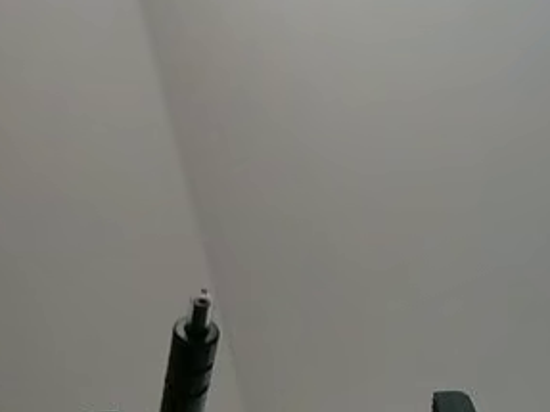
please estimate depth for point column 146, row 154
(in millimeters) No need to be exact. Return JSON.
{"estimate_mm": 855}
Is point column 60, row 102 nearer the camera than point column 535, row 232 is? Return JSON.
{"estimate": false}
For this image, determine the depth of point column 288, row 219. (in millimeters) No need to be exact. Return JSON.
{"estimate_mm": 787}
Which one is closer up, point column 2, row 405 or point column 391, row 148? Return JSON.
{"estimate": "point column 391, row 148"}
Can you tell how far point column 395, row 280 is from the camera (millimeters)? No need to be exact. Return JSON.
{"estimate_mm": 693}
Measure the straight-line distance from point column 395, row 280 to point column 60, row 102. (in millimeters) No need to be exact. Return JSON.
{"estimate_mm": 395}
